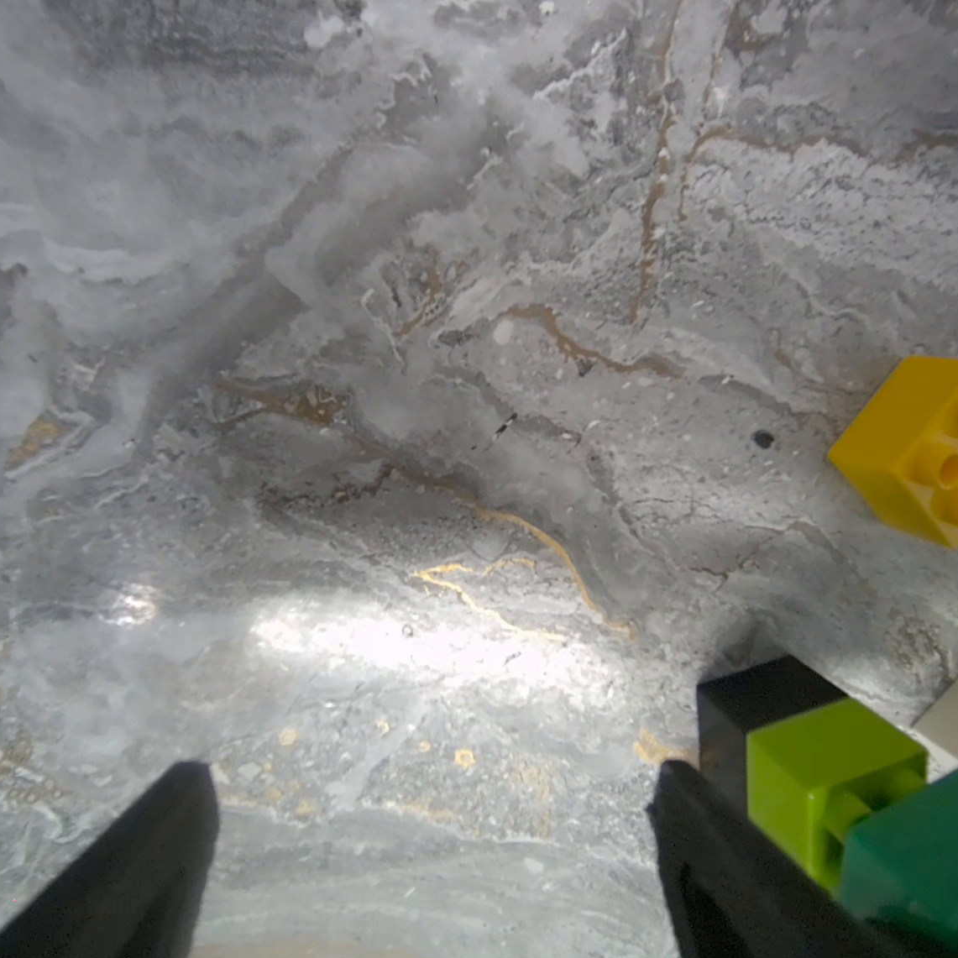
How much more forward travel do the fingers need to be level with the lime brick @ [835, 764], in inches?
It's 1.0 in.

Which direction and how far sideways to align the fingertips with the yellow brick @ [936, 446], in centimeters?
About 11.7 cm to the right, I think.

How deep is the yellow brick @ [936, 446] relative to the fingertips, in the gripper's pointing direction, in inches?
Still 2.3 in.

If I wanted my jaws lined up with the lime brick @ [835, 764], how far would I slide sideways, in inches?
From here, 3.5 in to the right.

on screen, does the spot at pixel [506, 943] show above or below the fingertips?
The spot at pixel [506, 943] appears below the fingertips in the picture.

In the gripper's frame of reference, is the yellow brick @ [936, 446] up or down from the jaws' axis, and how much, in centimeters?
Move 3.5 cm up.

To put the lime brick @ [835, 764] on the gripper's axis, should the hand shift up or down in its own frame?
It's down in the gripper's frame.

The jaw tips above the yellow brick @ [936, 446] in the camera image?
No.

